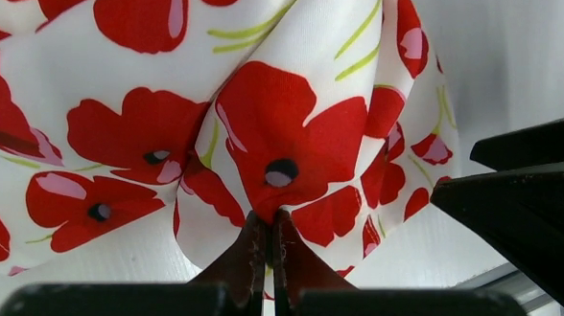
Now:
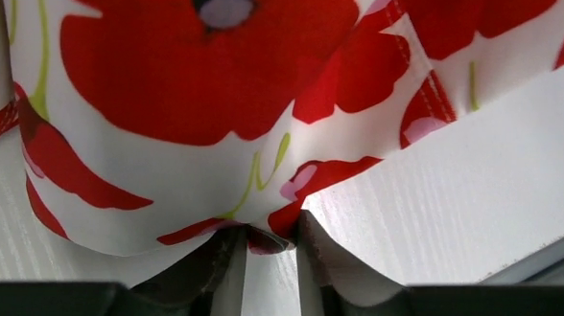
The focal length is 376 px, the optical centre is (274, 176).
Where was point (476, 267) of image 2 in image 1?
[467, 270]
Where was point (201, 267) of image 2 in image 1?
on the gripper
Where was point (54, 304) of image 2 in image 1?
on the gripper
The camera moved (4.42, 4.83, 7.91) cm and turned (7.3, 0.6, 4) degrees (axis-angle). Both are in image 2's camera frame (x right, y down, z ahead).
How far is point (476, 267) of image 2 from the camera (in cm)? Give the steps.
Same point in image 1: (467, 270)
Lens distortion: small
Corrected for the turn = (467, 270) rotated by (-7.3, -0.6, -4) degrees = (477, 308)
Shift in y = 308 − 267 = 41 px
Pixels from centre = 308 − 176 = 132 px
Depth = (focal length × move down − pixels from centre × move ahead) / shift = (376 × 4.83 − 132 × 7.91) / 41 = (1816.08 − 1044.12) / 41 = 771.96 / 41 = 18.8 cm
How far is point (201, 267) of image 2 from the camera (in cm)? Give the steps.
Same point in image 1: it moves with the camera, so can't triangulate
Depth by eye ≈ 9.0 cm
